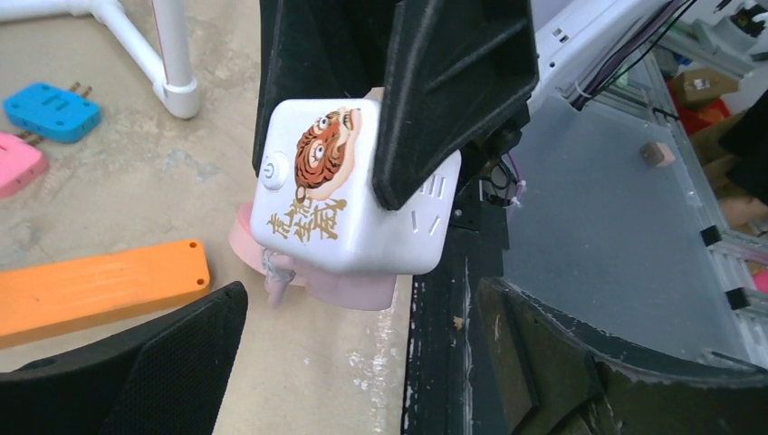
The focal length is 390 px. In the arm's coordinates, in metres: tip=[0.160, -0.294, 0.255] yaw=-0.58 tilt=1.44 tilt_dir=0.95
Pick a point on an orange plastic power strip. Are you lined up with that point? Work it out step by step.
Orange plastic power strip: pixel (68, 296)
Where the gripper would land if lowered vertically: (369, 284)
Offset right in the picture ≈ -0.186 m
Offset up in the picture ≈ 0.054 m, after correcting for the viewing angle (in raw pixels, the point is below the landing spot)
Picture right, in the arm's axes = (cos(yaw), sin(yaw)) = (cos(-0.58), sin(-0.58)) = (0.836, -0.548)
Picture up, in the arm's axes = (-sin(yaw), cos(yaw)) = (0.548, 0.836)
Move = offset right · picture right + offset up · picture up = -0.186 · (0.836, -0.548) + 0.054 · (0.548, 0.836) = (-0.126, 0.147) m
Goal = tip + move = (0.160, -0.294) + (-0.126, 0.147) = (0.034, -0.147) m
Length of the move = √((-0.126)² + 0.147²) = 0.194 m
Lined up (within 0.02 m)? 0.194 ≥ 0.02, so no
